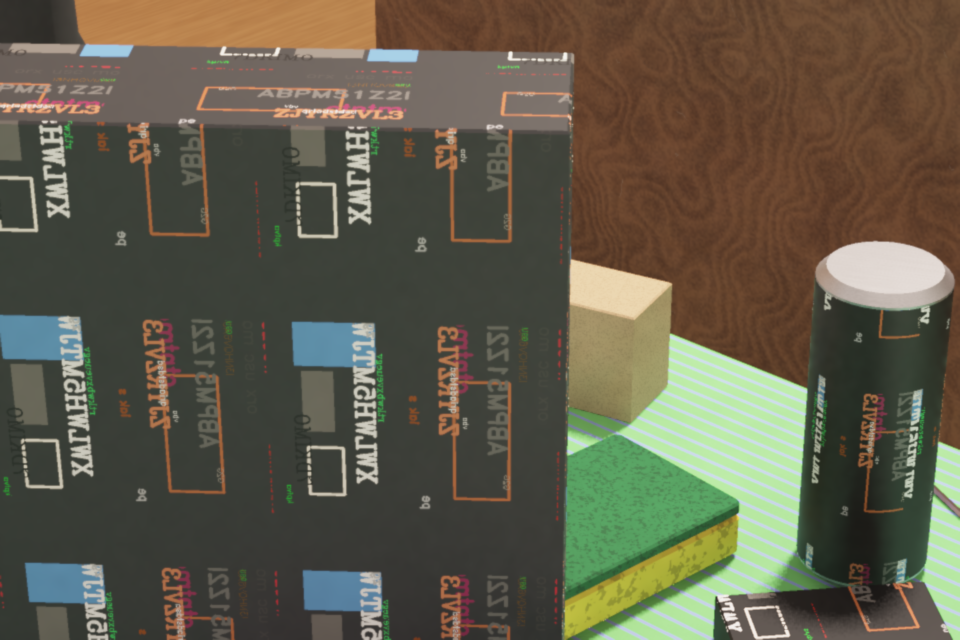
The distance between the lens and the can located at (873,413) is 36.2 inches.
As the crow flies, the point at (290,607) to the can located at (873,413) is 11.2 inches.
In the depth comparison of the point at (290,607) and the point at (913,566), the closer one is the point at (290,607).
